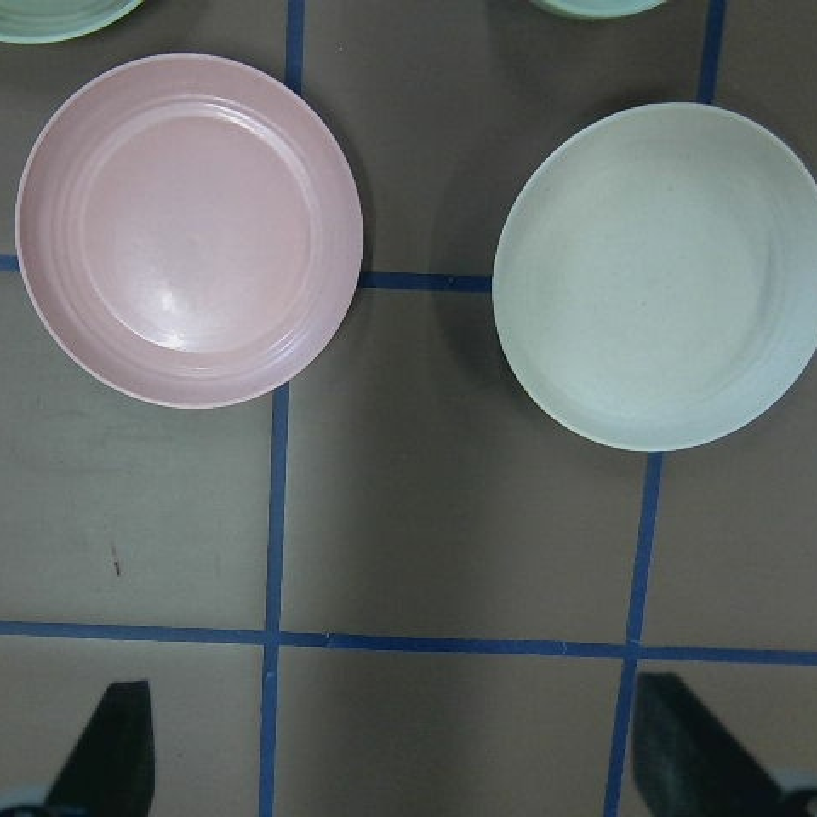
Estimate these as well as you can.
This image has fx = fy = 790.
Wrist camera up/down from the gripper axis toward the cream plate at [657, 278]	Up.
vertical TCP jog to the pink plate at [189, 230] in wrist frame	13.0 centimetres up.
the cream plate at [657, 278] lateral displacement from the gripper axis	18.5 centimetres to the right.
the pink plate at [189, 230] lateral side relative to the gripper	Left.
forward gap from the jaw tips along the tool axis to the pink plate at [189, 230]	33.1 centimetres.
